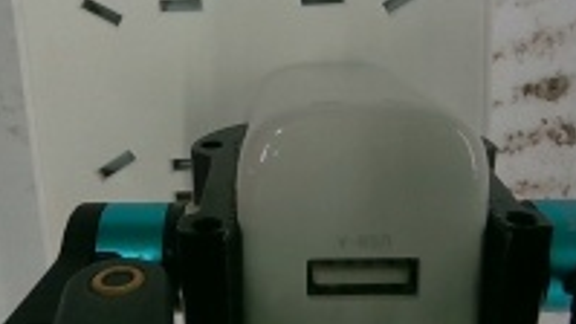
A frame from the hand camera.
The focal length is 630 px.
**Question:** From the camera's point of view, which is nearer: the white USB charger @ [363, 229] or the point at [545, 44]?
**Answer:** white USB charger @ [363, 229]

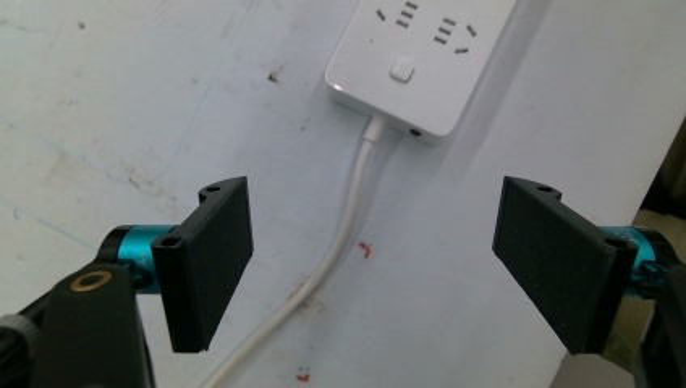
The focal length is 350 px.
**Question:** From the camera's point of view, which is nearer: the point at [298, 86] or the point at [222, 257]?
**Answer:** point at [222, 257]

